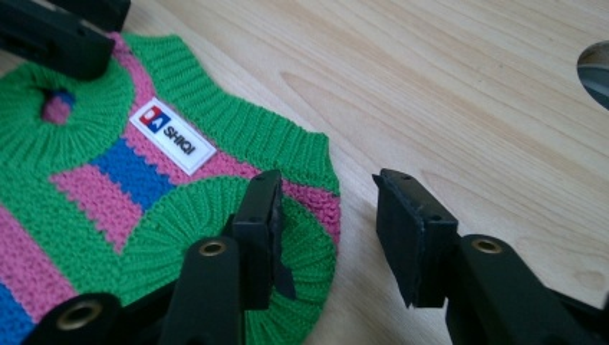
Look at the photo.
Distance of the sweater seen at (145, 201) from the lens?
11.1 centimeters.
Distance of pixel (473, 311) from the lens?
5.8 centimeters.
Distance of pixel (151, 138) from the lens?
12.2 centimeters.
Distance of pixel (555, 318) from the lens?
4.8 centimeters.
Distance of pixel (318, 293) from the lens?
8.7 centimeters.
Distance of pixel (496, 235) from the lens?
11.1 centimeters.
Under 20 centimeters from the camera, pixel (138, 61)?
Yes.
